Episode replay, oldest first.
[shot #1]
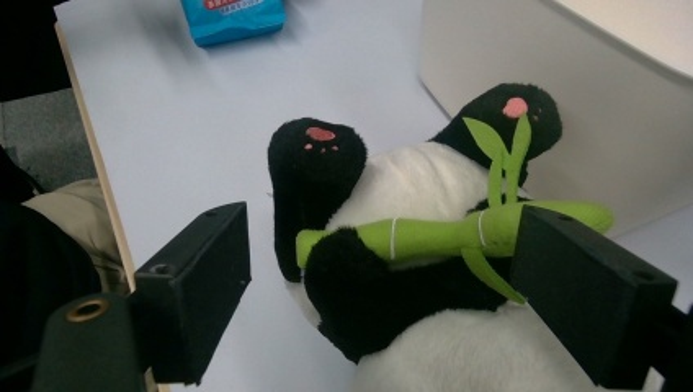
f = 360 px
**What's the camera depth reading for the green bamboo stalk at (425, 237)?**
around 13.9 centimetres

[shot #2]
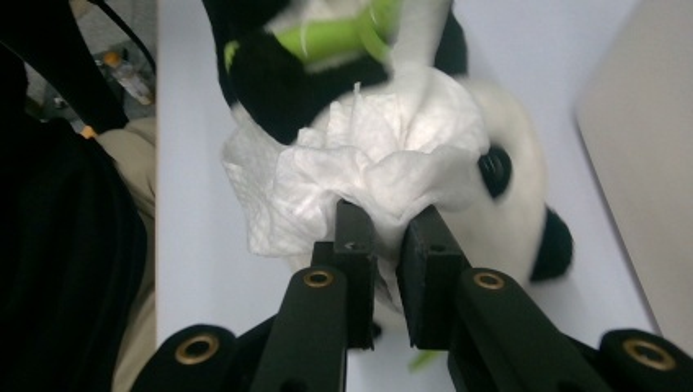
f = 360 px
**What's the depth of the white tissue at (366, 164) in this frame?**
around 9.6 centimetres

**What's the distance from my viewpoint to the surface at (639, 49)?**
around 17.9 centimetres

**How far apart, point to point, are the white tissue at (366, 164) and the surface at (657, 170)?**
around 16.9 centimetres

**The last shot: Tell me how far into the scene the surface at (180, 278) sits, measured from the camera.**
around 24.0 centimetres

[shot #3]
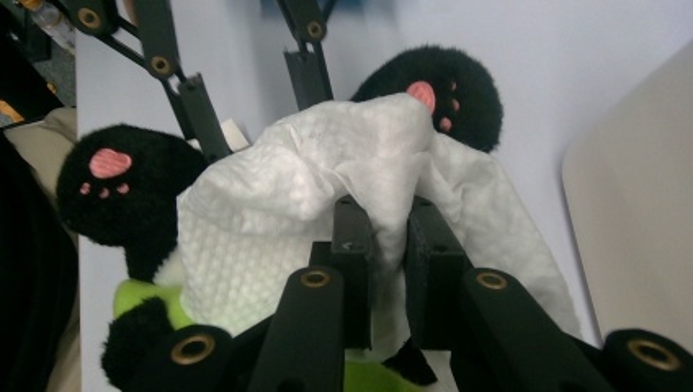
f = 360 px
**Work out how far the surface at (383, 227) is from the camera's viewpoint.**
around 8.8 centimetres

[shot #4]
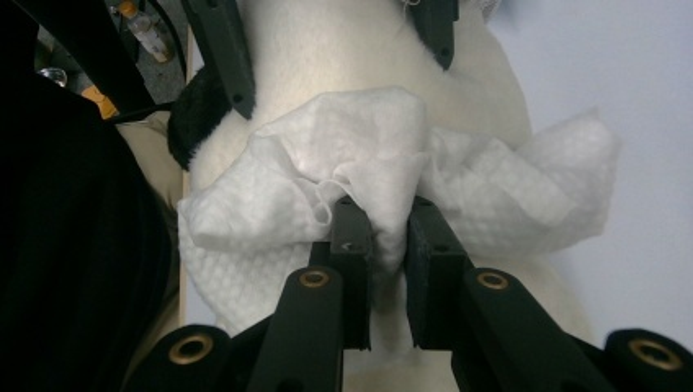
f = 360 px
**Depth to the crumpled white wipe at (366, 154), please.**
around 9.4 centimetres

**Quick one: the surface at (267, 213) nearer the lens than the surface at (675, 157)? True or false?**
true

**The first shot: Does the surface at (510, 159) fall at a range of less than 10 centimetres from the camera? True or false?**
false

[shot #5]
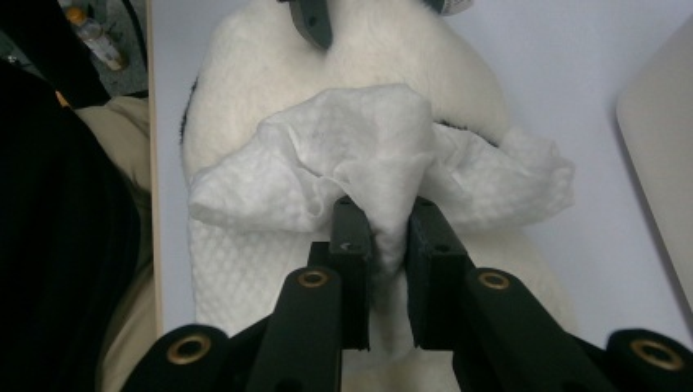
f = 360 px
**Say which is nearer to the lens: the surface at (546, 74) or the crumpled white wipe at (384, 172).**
the crumpled white wipe at (384, 172)

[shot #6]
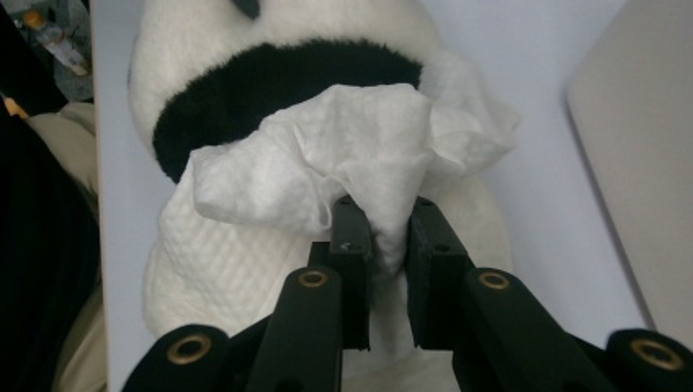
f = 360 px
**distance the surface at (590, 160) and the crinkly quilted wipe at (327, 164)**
around 20.0 centimetres

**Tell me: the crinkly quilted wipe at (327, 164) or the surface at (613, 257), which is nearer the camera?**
the crinkly quilted wipe at (327, 164)

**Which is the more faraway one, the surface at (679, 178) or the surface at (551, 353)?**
the surface at (679, 178)

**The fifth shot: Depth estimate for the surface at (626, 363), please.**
around 5.0 centimetres

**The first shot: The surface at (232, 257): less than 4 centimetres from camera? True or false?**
false

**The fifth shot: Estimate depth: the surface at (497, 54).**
around 27.0 centimetres

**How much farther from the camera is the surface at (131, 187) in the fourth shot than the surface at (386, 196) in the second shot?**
23.2 centimetres

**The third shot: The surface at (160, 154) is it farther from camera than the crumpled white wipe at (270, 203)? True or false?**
true

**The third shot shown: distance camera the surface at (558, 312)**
around 9.3 centimetres

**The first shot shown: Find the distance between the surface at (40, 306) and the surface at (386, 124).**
around 36.4 centimetres

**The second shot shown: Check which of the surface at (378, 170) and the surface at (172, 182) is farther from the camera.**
the surface at (172, 182)

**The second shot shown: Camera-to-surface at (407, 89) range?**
around 12.4 centimetres

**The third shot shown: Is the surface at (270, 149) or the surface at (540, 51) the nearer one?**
the surface at (270, 149)

